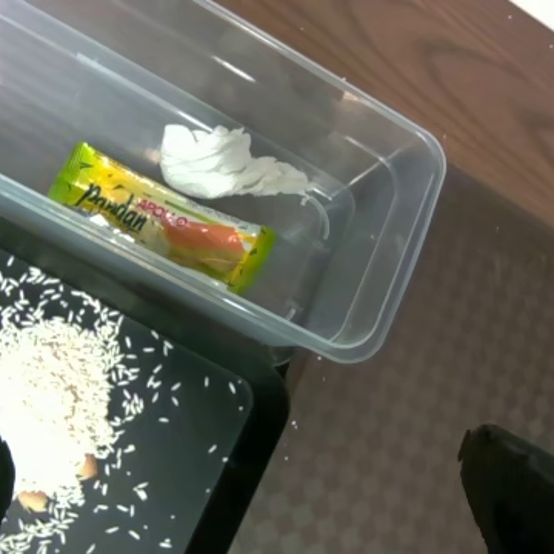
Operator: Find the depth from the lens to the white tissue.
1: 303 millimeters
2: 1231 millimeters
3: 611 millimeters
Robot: 1
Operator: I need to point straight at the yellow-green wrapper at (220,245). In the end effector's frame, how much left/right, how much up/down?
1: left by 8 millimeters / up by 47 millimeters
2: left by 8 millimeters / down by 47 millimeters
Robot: 2
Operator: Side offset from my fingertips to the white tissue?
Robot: left by 14 millimeters
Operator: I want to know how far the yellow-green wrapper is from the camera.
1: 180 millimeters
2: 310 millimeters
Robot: 2
